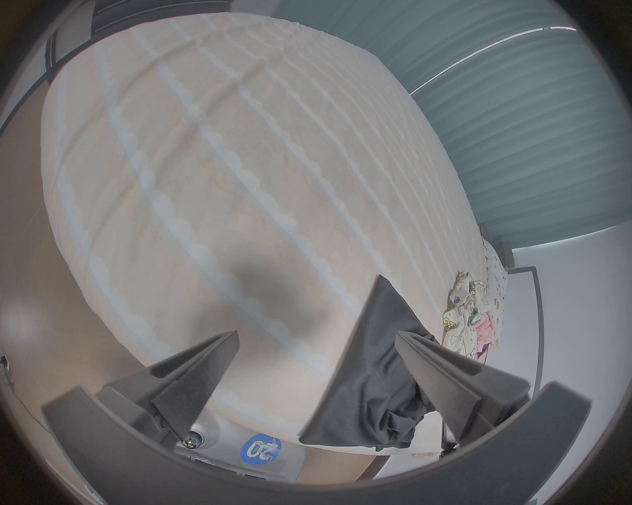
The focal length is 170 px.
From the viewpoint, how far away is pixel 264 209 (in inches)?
6.03

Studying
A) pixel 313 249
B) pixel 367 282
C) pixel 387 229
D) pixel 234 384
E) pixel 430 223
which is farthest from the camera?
pixel 430 223

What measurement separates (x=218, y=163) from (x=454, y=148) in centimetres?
166.3

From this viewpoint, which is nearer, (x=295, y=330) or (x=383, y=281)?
(x=295, y=330)

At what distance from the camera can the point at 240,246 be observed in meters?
0.137

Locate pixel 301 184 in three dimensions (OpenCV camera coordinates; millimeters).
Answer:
(-14, -74, 180)

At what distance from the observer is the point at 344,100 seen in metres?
0.265

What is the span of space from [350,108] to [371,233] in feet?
0.837

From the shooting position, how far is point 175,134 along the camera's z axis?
11.2 centimetres

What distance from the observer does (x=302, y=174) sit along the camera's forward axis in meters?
0.183

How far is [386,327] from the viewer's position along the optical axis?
0.651 ft

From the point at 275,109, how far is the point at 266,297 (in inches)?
8.88

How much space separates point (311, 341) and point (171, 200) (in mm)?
177

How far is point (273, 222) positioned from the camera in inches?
6.16

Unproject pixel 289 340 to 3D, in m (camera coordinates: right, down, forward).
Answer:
(-0.023, 0.080, 0.144)

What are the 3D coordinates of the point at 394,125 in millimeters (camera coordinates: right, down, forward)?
(217, -347, 374)

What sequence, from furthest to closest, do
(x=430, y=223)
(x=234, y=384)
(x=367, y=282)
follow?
(x=430, y=223), (x=367, y=282), (x=234, y=384)

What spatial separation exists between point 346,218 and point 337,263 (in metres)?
0.059

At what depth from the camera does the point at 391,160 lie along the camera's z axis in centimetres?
31.0

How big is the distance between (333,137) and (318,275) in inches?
7.90

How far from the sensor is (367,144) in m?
0.272

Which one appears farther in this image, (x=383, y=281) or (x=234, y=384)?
(x=383, y=281)

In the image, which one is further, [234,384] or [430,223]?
[430,223]
